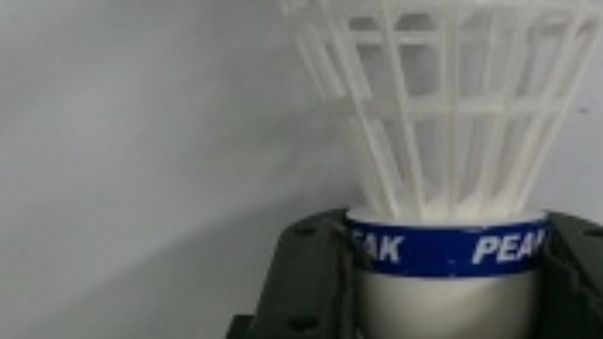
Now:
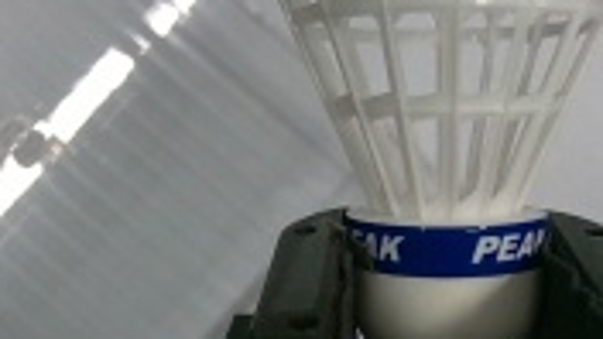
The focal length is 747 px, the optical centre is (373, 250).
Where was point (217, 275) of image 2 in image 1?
out of view
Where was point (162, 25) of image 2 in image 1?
out of view
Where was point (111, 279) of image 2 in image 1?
out of view
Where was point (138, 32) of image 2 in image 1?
out of view
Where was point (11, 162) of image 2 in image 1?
out of view
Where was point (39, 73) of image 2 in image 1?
out of view
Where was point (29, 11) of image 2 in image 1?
out of view
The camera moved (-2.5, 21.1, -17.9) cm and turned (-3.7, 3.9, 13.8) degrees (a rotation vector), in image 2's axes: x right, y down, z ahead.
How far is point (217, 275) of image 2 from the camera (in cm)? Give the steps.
Same point in image 1: out of view, so can't triangulate
Depth ≈ 28.1 cm
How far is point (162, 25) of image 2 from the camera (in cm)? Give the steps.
Same point in image 1: out of view, so can't triangulate
Depth ≈ 28.2 cm
